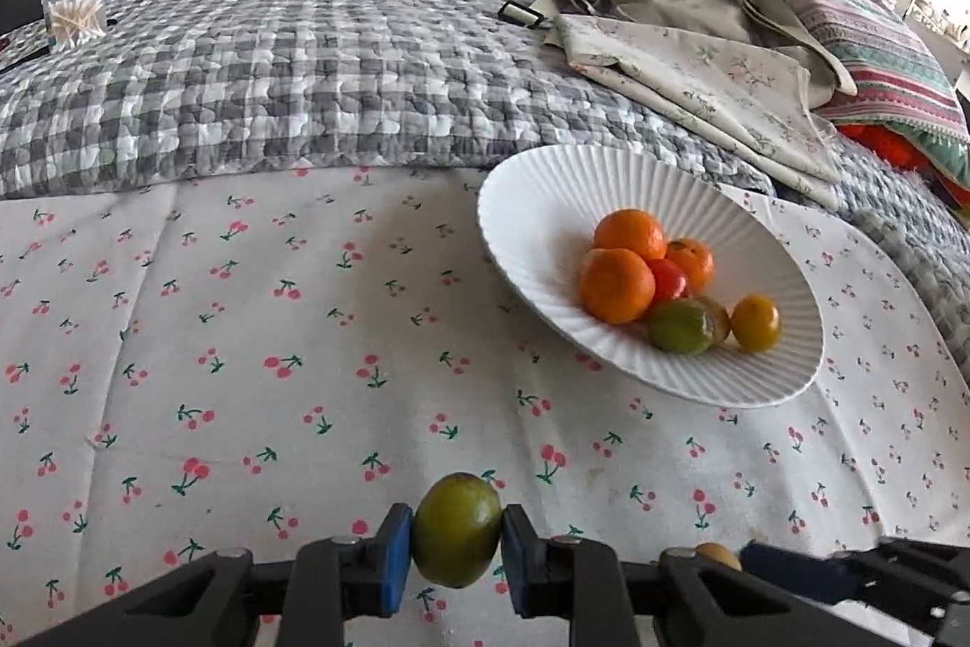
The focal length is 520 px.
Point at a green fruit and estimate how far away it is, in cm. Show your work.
Position in the image: (455, 534)
Opposite edges: (442, 585), (470, 474)
Span in pixels = sqrt((470 - 442)^2 + (585 - 474)^2) = 114 px
Real span: about 3.2 cm
Depth = focal length * real span / span in pixels = 520 * 3.2 / 114 = 14.6 cm
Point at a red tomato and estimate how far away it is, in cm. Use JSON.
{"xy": [673, 284], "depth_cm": 25.6}
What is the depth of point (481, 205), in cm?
25.8
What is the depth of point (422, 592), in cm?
18.2
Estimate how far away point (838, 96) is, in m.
0.451
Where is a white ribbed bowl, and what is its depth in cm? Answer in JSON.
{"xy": [540, 204], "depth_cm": 29.5}
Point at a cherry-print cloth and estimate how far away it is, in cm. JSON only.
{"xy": [139, 382], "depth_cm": 21.4}
